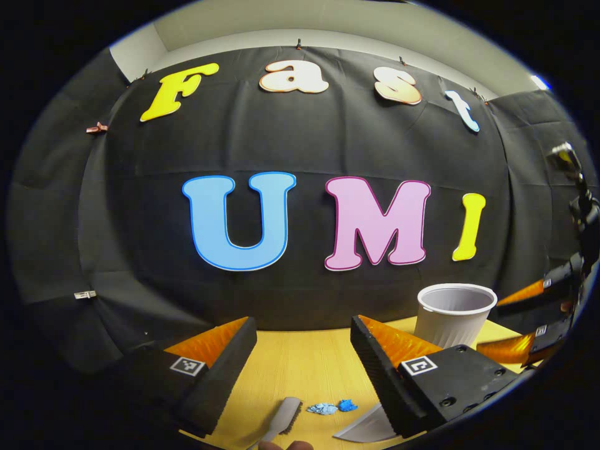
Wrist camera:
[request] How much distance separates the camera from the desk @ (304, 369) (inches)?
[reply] around 17.6 inches
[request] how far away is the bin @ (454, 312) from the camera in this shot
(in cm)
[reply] around 27.9 centimetres
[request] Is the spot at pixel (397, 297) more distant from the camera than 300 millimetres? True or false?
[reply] true
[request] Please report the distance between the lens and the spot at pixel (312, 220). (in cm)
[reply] around 48.8 centimetres
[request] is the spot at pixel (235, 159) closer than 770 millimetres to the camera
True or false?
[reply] true
